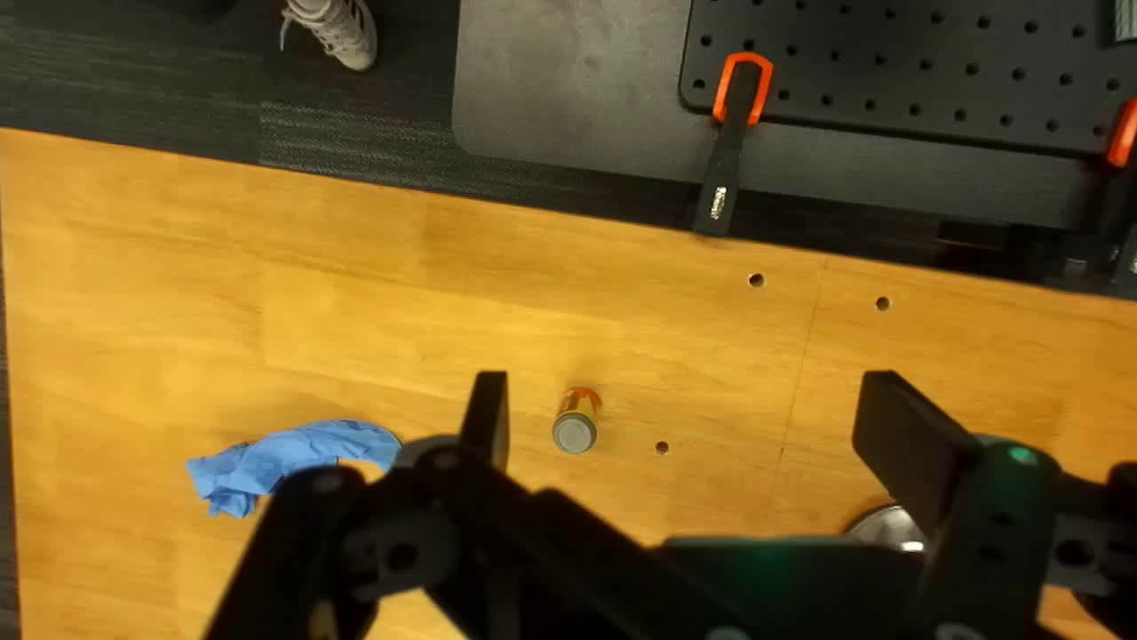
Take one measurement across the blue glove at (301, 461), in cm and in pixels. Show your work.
Real size ≈ 14.7 cm
Edges: (198, 494), (390, 433)
Size in the image = sqrt((390 - 198)^2 + (494 - 433)^2) = 201 px
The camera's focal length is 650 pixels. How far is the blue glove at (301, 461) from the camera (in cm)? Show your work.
Distance from the camera = focal length * real size / size in the image = 650 * 14.7 / 201 = 47.5 cm
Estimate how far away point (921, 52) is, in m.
0.396
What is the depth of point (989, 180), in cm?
41.3
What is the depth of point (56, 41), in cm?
130.2
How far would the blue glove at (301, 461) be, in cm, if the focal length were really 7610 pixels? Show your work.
Distance from the camera = focal length * real size / size in the image = 7610 * 14.7 / 201 = 556.6 cm
